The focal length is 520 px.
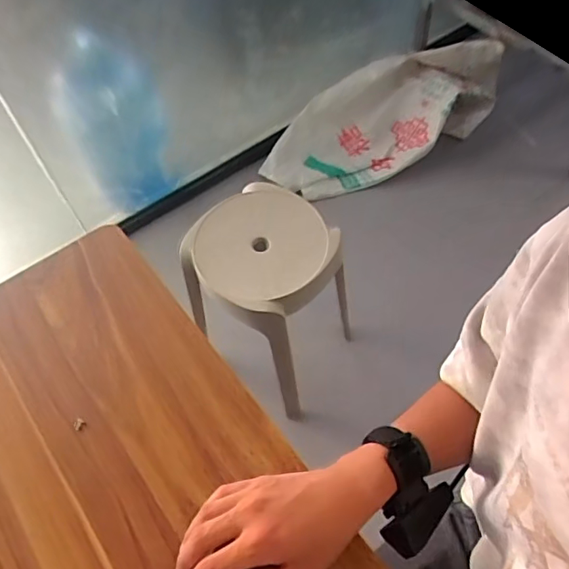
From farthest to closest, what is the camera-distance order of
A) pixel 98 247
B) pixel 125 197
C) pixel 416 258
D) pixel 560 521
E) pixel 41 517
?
pixel 416 258
pixel 125 197
pixel 98 247
pixel 41 517
pixel 560 521

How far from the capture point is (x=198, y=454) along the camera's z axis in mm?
481

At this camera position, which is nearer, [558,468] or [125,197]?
[558,468]

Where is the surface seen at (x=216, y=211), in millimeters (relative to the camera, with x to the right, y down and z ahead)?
(-132, -142, 1014)

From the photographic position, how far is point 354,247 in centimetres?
161.5

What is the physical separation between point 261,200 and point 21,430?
2.076ft

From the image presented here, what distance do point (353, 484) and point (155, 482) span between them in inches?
7.01

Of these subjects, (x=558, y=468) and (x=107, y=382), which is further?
(x=107, y=382)

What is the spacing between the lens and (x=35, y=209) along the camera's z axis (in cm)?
150.1

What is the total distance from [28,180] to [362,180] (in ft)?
3.16

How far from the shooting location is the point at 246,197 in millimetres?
1019

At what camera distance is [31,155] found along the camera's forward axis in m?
1.35

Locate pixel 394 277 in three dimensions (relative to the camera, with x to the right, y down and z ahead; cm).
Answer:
(36.2, -2.2, 171.1)

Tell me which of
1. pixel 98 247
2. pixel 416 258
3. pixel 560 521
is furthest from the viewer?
pixel 416 258

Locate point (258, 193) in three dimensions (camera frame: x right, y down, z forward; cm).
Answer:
(-5.1, -17.9, 102.5)

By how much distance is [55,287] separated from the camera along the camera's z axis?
23.06 inches

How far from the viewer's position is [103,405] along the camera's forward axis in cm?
50.8

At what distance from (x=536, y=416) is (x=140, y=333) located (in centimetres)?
38.4

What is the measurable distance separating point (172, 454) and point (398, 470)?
0.667ft

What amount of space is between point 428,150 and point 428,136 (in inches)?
1.84

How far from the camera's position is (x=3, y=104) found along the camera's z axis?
4.004 feet

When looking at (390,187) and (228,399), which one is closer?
(228,399)

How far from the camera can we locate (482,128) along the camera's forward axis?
1720mm
